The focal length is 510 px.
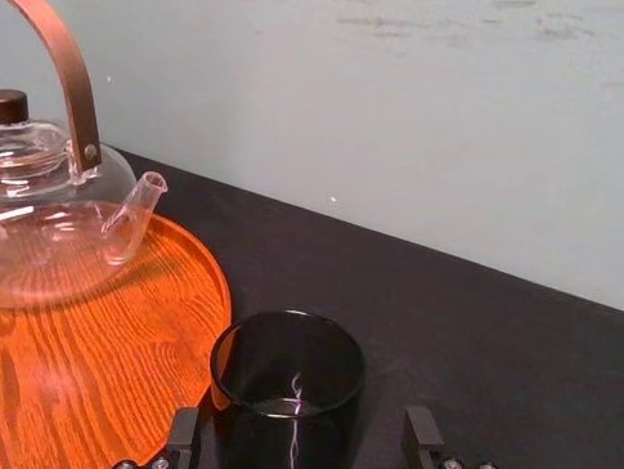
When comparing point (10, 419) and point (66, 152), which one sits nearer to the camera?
point (10, 419)

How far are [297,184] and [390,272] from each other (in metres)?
0.14

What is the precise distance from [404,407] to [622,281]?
0.20m

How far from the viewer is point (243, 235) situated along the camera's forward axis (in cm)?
41.7

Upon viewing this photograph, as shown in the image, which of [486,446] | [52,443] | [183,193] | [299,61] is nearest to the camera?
[52,443]

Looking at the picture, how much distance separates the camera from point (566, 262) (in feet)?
1.22

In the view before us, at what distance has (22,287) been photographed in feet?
0.96

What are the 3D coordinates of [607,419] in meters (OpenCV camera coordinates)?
(0.154, 0.096, 0.263)

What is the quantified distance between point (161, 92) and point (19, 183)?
26.5 centimetres

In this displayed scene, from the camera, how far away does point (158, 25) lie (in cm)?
49.7

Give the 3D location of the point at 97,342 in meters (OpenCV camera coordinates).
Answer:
(-0.126, 0.063, 0.287)

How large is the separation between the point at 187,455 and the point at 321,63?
0.34 metres

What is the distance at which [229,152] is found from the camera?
1.661ft

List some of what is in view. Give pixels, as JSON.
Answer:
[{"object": "glass", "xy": [288, 405]}]

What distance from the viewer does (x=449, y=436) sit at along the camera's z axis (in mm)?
247

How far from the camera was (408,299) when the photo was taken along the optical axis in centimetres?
34.9

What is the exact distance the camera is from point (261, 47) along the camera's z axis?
445mm

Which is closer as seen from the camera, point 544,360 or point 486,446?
point 486,446
